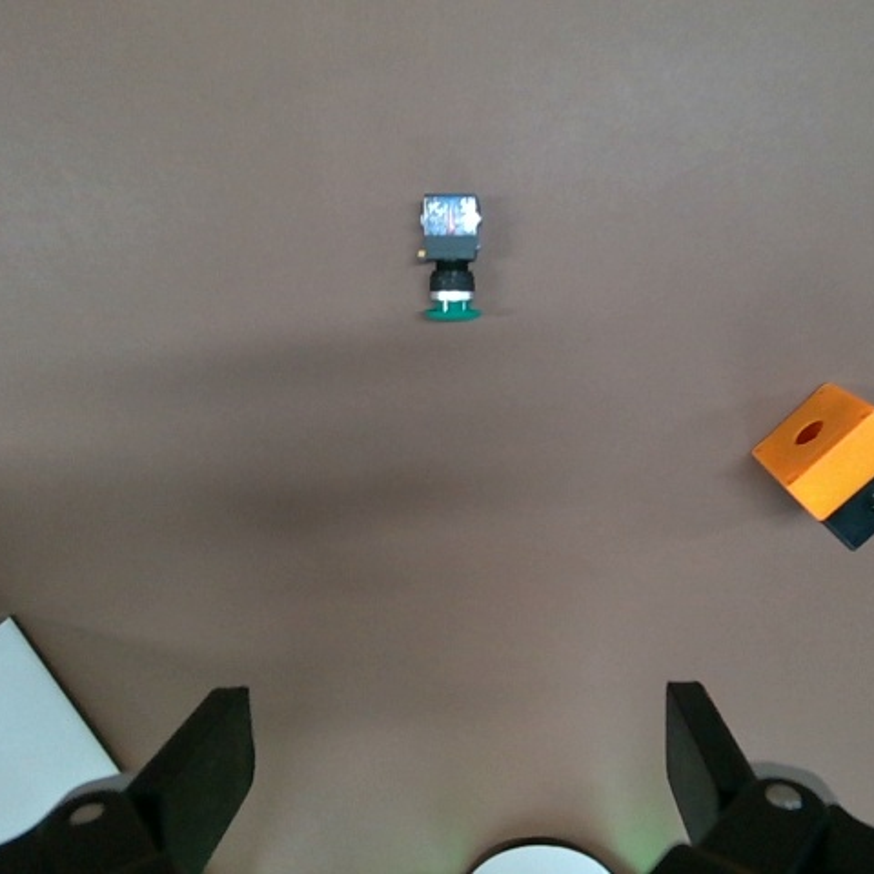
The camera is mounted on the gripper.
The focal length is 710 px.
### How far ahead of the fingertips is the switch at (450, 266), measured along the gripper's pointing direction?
about 0.307 m

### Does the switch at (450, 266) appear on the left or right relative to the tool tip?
left

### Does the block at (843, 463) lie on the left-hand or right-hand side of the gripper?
right

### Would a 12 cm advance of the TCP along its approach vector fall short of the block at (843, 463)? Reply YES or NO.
YES

